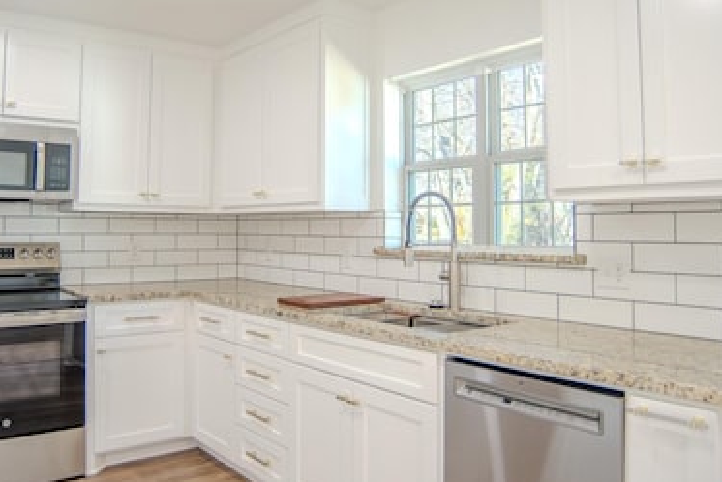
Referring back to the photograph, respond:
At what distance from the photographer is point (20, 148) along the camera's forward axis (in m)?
3.17

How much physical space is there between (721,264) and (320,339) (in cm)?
141

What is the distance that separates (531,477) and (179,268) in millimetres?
2876

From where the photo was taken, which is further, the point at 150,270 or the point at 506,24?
the point at 150,270

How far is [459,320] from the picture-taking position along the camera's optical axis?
101 inches

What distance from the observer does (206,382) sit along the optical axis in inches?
130

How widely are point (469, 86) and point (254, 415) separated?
1832 mm

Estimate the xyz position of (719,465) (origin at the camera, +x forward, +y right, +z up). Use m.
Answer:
(1.45, 0.79, -0.49)

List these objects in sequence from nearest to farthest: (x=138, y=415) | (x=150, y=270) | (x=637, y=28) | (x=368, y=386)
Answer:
(x=637, y=28), (x=368, y=386), (x=138, y=415), (x=150, y=270)

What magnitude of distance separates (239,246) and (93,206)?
1138 mm

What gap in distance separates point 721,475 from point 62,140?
127 inches

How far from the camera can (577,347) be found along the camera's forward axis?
1.90 meters

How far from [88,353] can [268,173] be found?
1.29m

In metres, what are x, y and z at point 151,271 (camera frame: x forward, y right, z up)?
(3.98, -1.33, -0.19)

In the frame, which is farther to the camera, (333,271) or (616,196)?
(333,271)

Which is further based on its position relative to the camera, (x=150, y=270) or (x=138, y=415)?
(x=150, y=270)

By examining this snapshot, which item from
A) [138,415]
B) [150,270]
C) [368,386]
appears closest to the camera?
[368,386]

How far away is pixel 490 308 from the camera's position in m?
2.65

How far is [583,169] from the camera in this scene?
79.4 inches

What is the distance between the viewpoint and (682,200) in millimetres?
1954

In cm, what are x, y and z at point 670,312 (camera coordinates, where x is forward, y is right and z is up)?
(212, 101, -23)

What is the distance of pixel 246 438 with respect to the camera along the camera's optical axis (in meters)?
2.98

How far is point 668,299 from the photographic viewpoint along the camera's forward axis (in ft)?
6.96
